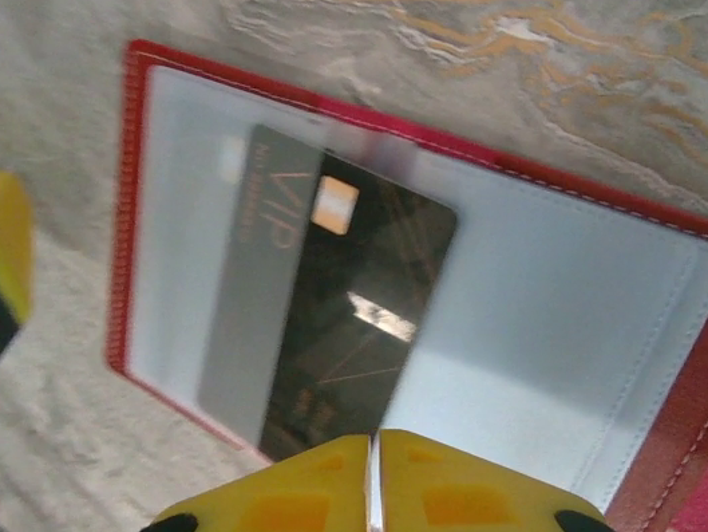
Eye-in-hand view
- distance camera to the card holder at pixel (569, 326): 10.8 cm
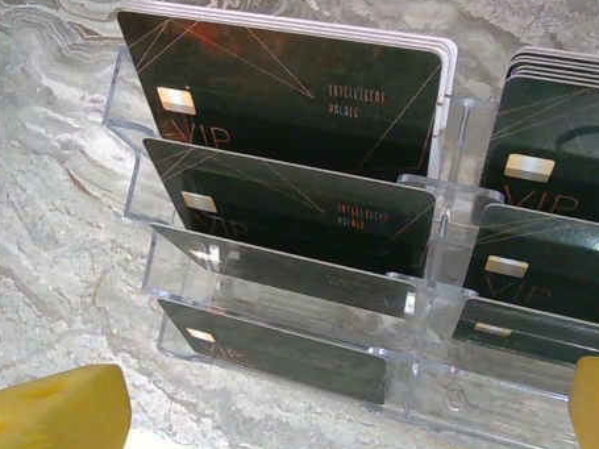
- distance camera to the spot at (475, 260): 14.9 cm
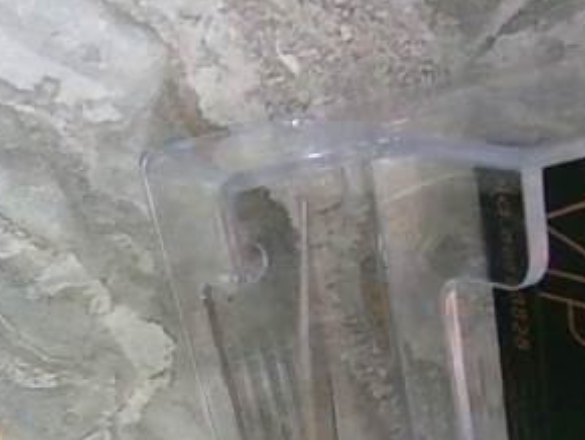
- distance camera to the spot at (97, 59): 11.0 cm
